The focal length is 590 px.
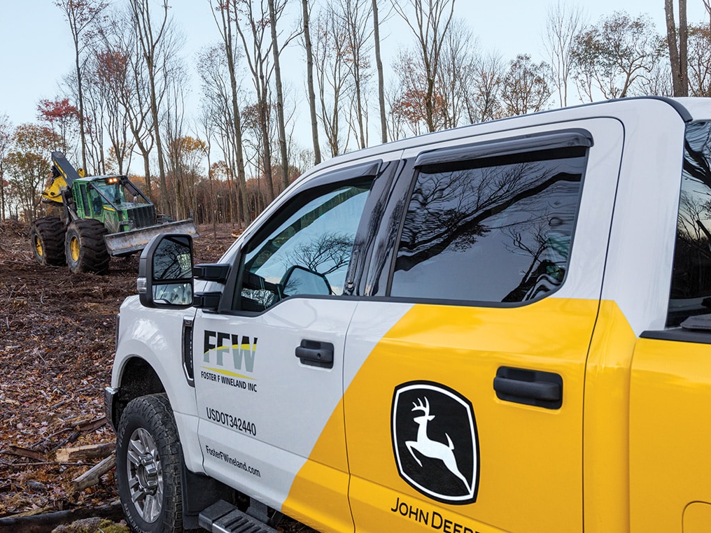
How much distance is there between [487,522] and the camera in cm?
167

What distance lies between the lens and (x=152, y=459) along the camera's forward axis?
3273 mm

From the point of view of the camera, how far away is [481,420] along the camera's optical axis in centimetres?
166

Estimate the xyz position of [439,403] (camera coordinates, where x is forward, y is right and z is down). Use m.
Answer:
(1.77, 0.25, 0.41)

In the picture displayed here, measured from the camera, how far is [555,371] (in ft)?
4.92

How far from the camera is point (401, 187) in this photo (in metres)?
2.22

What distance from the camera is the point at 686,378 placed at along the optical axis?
1256 mm

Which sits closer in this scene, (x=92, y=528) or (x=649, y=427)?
(x=649, y=427)

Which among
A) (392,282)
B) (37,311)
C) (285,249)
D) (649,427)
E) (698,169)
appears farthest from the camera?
(37,311)

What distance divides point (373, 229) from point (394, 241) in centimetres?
12

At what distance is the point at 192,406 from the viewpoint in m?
3.00

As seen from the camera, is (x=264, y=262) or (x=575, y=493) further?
(x=264, y=262)

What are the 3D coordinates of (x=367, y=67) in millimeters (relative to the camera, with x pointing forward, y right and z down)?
(28765, 561, -9636)

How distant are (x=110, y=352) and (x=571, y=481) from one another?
25.8 ft

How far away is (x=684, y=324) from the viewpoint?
4.52 ft

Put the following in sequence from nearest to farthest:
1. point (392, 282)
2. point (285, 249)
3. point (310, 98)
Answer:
1. point (392, 282)
2. point (285, 249)
3. point (310, 98)

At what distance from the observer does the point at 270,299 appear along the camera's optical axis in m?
2.66

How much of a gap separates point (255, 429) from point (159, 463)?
0.93 m

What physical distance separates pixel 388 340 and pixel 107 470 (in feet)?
10.6

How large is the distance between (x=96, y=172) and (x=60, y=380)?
38154mm

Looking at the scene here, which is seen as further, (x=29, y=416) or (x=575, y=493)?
(x=29, y=416)

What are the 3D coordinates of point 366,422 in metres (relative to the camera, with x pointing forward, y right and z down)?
(2.02, 0.04, 0.53)

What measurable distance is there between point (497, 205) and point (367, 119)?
32404mm
